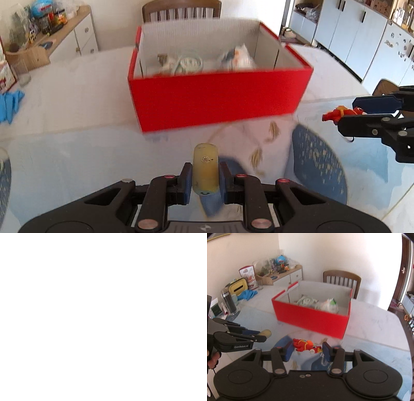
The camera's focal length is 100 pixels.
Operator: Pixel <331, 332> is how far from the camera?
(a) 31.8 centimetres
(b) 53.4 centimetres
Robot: a
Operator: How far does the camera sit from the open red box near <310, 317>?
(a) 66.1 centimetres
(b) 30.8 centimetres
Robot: b
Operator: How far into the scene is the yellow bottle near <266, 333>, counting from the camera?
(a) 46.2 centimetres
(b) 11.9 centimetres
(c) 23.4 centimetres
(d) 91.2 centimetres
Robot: c
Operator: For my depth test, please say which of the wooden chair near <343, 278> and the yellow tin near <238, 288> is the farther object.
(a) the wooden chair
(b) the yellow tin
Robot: a
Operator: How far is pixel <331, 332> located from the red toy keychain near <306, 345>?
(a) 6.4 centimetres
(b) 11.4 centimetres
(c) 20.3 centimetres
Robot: c
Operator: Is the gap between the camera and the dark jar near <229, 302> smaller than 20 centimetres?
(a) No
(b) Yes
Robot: a
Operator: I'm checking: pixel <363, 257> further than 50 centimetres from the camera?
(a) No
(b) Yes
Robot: b
